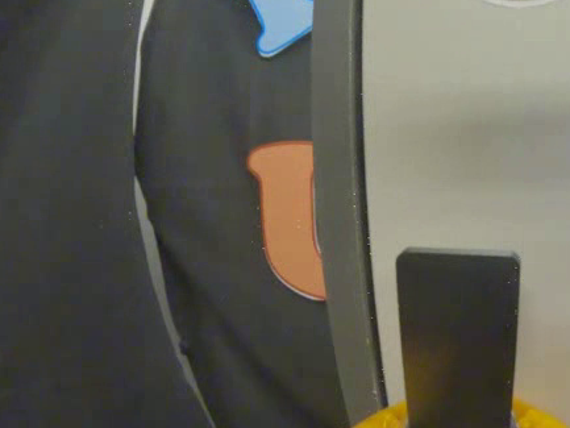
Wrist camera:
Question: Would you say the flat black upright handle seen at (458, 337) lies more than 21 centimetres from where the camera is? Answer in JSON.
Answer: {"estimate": false}

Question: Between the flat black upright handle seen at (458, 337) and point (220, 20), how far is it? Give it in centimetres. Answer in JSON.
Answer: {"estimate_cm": 86.2}

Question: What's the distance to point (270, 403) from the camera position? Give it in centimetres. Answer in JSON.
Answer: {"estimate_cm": 77.3}

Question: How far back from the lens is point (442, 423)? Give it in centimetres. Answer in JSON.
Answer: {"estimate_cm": 9.9}

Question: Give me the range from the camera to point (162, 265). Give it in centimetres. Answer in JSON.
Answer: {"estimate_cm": 89.0}

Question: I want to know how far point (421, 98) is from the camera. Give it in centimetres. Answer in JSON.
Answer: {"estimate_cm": 11.7}

